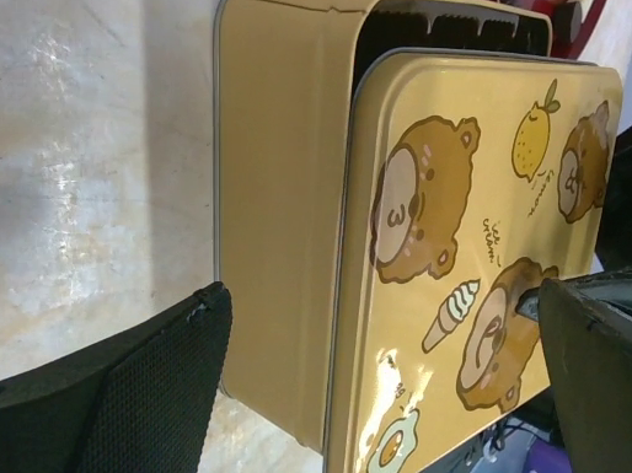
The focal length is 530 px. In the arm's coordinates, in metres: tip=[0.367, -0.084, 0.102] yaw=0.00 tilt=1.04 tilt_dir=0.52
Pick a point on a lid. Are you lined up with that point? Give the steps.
Lid: pixel (482, 132)
Spot straight below the gripper: (189, 222)
Offset right in the image ≈ 0.072 m
Offset up in the image ≈ 0.030 m
Image right, in the arm's axes = (cos(yaw), sin(yaw)) = (cos(0.00), sin(0.00)) = (1.000, 0.000)
Image up, in the arm's axes = (-sin(yaw), cos(yaw)) = (0.000, 1.000)
Move = offset right × image right + offset up × image up = 0.072 × (1.000, 0.000) + 0.030 × (0.000, 1.000) = (0.072, 0.030) m
New position = tip + move = (0.367, -0.084) + (0.072, 0.030) = (0.439, -0.054) m
Distance to move = √(0.072² + 0.030²) = 0.078 m
Lined up (within 0.02 m)? 0.078 ≥ 0.02, so no
